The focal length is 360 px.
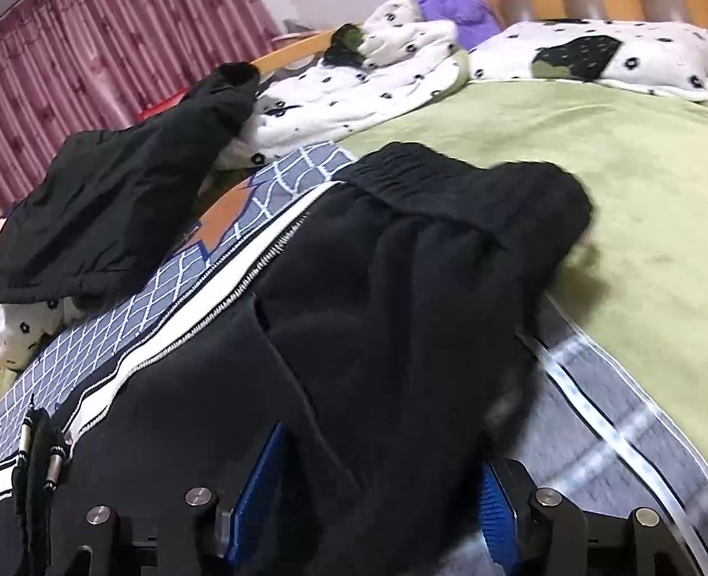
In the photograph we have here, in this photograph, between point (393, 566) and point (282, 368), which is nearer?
point (393, 566)

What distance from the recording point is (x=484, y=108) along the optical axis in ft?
1.483

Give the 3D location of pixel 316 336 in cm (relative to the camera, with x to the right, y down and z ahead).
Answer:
(-1.4, 1.8, 13.4)

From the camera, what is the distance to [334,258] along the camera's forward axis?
0.494ft

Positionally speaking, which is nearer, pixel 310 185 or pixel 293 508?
pixel 293 508

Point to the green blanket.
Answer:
[683,219]

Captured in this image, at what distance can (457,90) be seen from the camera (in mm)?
658

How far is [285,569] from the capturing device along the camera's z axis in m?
0.084

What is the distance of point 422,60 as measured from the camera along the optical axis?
0.709 metres

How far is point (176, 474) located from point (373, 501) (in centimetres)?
10.2

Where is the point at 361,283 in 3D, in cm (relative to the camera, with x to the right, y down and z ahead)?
(0.3, -0.2, 13.9)

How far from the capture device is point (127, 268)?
1.338 ft

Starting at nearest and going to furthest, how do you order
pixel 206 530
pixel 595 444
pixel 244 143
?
pixel 206 530
pixel 595 444
pixel 244 143

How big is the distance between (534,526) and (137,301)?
18.08 inches

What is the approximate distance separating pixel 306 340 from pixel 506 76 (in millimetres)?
743

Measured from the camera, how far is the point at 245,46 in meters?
1.941

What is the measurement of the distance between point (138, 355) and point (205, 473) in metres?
0.139

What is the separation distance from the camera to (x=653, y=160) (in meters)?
0.189
